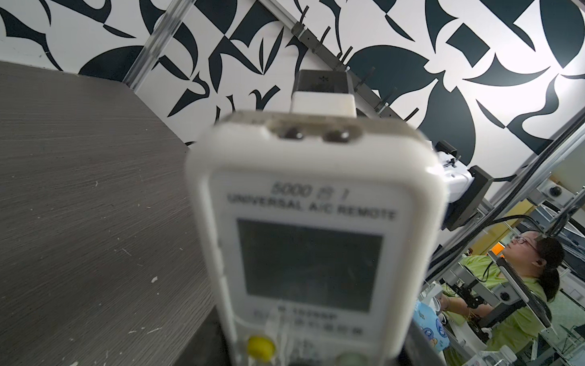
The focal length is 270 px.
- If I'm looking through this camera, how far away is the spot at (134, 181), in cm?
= 54.5
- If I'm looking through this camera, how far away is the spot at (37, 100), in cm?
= 51.7
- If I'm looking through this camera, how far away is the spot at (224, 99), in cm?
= 81.5
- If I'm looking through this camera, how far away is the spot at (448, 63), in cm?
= 67.8
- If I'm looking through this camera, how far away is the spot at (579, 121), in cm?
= 63.0
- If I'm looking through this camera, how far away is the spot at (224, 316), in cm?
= 7.3
